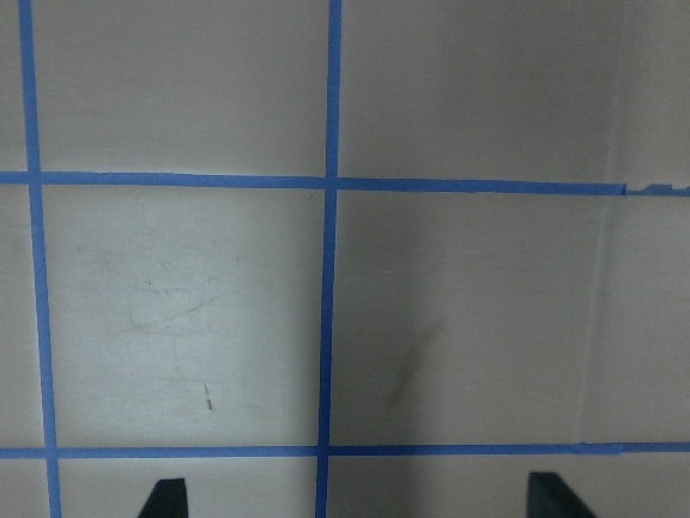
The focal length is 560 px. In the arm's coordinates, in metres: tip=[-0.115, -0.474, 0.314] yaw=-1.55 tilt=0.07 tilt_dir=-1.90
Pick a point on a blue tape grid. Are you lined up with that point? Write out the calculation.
Blue tape grid: pixel (34, 179)
Where the gripper would land: (302, 305)
Gap right in the image ≈ -0.217 m
Gap up in the image ≈ 0.112 m
Image right, in the arm's axes = (cos(yaw), sin(yaw)) = (cos(-1.55), sin(-1.55)) = (0.021, -1.000)
Image up, in the arm's axes = (-sin(yaw), cos(yaw)) = (1.000, 0.021)
Move = gap right × image right + gap up × image up = -0.217 × (0.021, -1.000) + 0.112 × (1.000, 0.021) = (0.107, 0.219) m
New position = tip + move = (-0.115, -0.474) + (0.107, 0.219) = (-0.008, -0.255) m
Distance to move = √(0.107² + 0.219²) = 0.244 m
Lined up (within 0.02 m)? 0.244 ≥ 0.02, so no
